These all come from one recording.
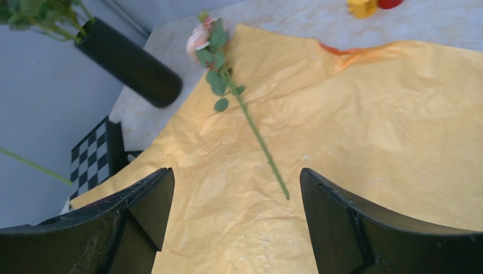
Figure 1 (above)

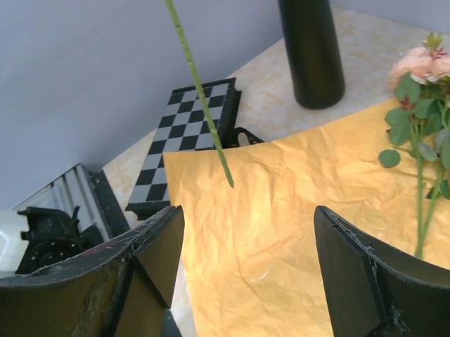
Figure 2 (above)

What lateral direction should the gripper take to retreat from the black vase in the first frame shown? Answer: right
